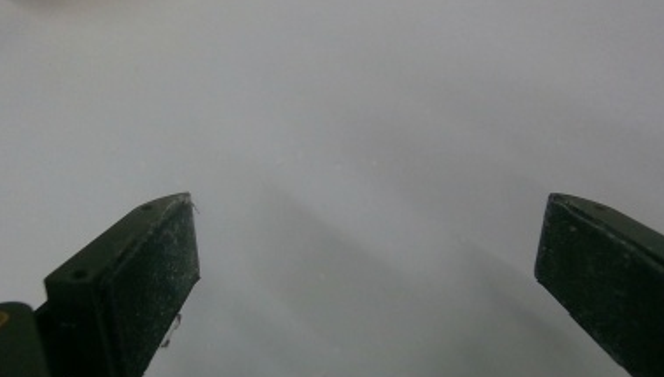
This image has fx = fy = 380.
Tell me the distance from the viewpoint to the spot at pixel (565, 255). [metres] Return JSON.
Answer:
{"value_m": 0.080}
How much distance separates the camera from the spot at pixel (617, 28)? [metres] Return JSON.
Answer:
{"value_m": 0.147}
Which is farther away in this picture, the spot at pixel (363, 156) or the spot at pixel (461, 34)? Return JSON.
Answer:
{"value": "spot at pixel (461, 34)"}
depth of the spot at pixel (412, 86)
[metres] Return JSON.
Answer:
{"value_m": 0.145}
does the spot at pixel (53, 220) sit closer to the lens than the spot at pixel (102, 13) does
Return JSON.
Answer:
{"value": true}
